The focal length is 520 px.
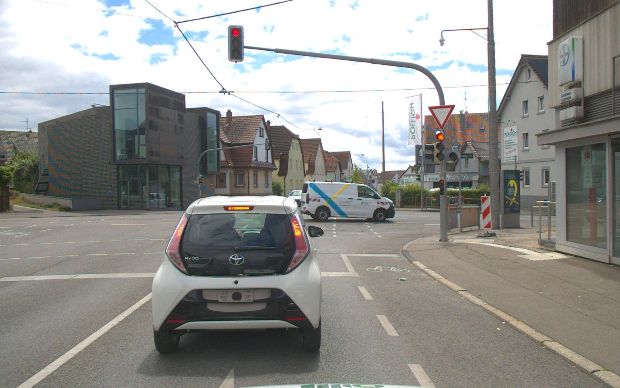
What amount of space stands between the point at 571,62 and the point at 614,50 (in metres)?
1.07

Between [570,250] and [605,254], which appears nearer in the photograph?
[605,254]

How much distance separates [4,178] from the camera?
3739 centimetres

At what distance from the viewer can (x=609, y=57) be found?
9.49 meters

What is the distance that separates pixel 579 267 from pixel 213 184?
46.6 metres

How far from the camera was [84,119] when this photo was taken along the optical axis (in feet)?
144

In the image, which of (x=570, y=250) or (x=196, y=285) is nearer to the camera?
(x=196, y=285)

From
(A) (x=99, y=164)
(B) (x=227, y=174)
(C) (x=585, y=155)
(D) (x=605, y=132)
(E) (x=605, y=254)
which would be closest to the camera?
(D) (x=605, y=132)

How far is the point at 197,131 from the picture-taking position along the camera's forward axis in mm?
50468

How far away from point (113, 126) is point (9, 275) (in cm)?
3444

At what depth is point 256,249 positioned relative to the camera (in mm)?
4767

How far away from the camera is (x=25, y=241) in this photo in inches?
721

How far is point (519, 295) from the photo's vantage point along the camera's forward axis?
7.73 meters

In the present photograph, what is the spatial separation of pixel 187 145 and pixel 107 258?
3692 cm

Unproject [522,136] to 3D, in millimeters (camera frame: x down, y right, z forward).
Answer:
(-4607, 18649, 46861)

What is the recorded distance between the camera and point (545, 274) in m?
9.08

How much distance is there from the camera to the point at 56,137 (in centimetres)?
4959

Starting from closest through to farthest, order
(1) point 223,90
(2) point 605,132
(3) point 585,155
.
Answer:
(2) point 605,132 → (3) point 585,155 → (1) point 223,90

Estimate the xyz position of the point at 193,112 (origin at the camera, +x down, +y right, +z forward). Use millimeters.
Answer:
(-7427, -12027, 51747)

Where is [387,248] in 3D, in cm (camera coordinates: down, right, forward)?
(156, 204, 1483)

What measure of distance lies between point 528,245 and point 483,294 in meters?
5.97

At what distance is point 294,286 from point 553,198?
988cm

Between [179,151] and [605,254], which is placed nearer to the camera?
[605,254]
